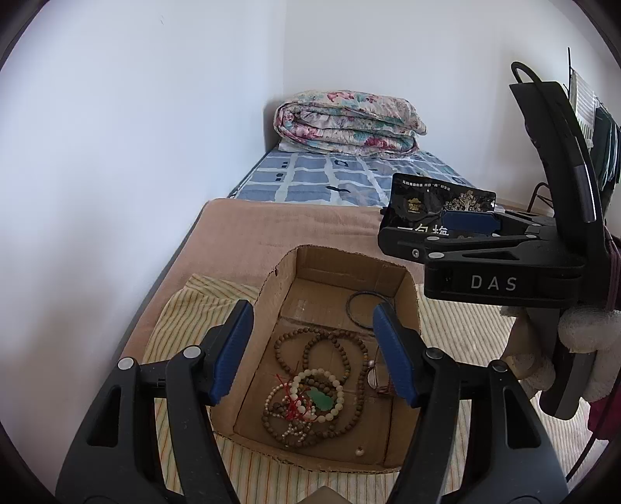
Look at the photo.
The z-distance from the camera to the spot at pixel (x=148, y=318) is 27.6 cm.
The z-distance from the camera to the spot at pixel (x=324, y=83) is 128.4 cm.
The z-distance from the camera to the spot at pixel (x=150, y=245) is 33.2 cm.
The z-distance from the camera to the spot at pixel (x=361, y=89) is 129.2 cm.
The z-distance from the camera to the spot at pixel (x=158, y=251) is 35.7 cm.
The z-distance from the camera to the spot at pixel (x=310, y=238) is 47.3 cm.
